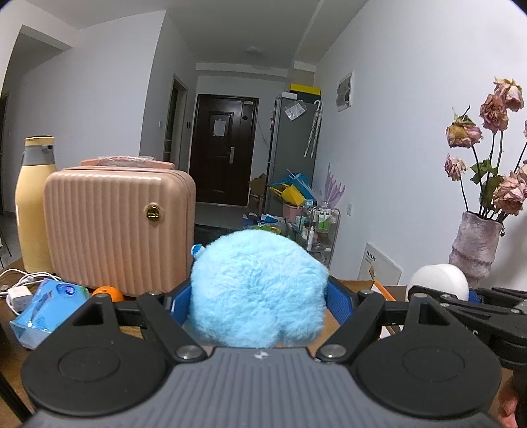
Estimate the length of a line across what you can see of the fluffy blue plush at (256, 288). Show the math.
Physical size: about 7.2 cm
Edge pixels: (191, 285), (324, 292)
Size in pixels = sqrt((324 - 191)^2 + (292 - 285)^2) = 133 px
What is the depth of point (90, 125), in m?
2.17
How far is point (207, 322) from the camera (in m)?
0.11
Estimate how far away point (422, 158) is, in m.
0.97
